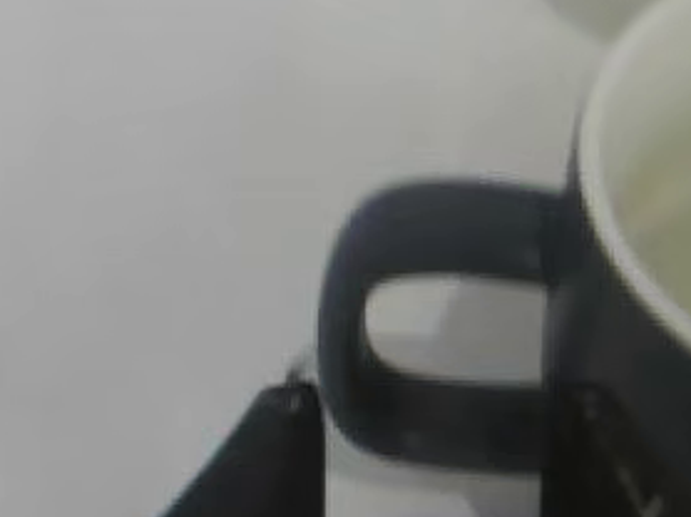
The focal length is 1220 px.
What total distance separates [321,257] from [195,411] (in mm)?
40

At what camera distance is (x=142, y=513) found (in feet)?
0.691

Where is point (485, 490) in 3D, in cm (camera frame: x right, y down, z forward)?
(2.3, 3.8, 20.3)

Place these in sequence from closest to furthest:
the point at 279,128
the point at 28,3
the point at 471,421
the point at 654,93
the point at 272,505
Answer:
the point at 272,505 → the point at 654,93 → the point at 471,421 → the point at 279,128 → the point at 28,3

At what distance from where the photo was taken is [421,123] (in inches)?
10.29

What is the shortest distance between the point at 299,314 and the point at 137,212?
4.7 centimetres

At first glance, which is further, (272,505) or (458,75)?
(458,75)

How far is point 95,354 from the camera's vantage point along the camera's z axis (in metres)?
0.234

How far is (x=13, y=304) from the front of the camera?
0.246 meters

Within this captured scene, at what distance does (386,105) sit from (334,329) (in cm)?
10.7

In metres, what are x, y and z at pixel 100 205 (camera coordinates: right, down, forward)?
(-0.052, -0.011, 0.260)

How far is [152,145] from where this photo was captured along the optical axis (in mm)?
270

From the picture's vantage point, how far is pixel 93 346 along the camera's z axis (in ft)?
0.774

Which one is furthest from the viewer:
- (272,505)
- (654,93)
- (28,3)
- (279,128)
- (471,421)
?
(28,3)

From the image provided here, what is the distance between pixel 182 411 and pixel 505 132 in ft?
0.291

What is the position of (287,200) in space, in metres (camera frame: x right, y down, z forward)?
(-0.012, -0.012, 0.253)

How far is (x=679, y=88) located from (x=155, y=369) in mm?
113

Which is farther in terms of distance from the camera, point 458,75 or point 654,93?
point 458,75

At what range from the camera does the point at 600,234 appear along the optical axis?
0.134m

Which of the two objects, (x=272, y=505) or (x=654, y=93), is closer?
(x=272, y=505)

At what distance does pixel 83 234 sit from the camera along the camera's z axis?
0.256 metres

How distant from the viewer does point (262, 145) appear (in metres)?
0.265
